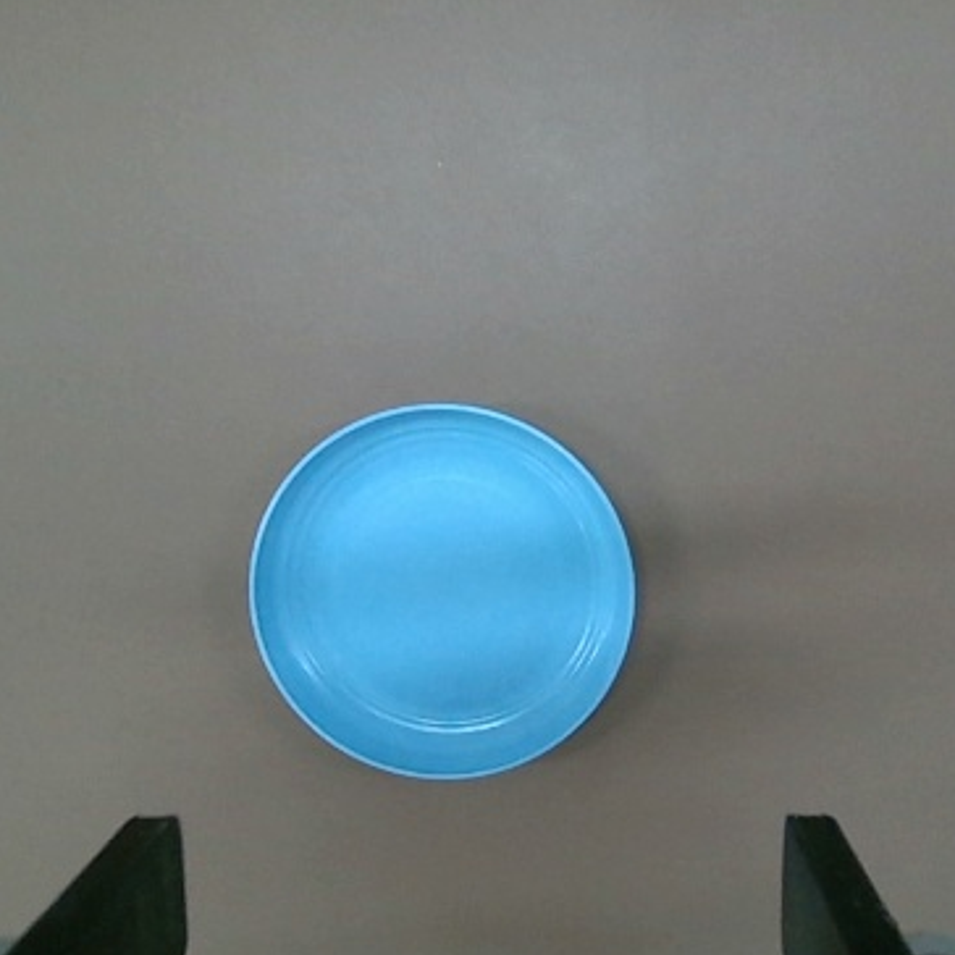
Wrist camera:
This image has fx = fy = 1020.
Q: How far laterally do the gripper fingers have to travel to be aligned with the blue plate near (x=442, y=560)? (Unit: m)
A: 0.048 m to the left
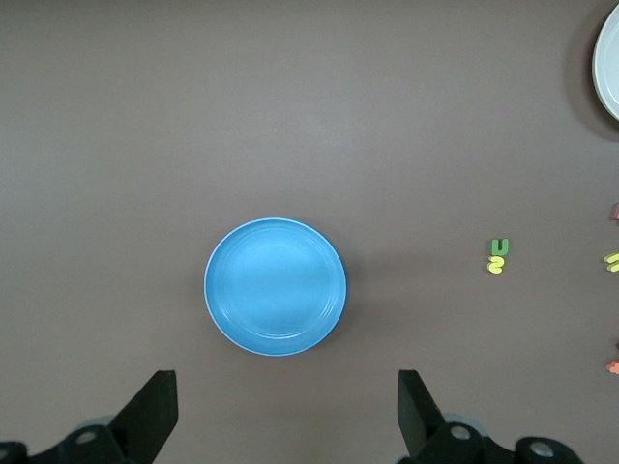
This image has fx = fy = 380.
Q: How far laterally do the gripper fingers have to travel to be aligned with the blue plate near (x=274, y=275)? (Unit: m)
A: 0.045 m to the left
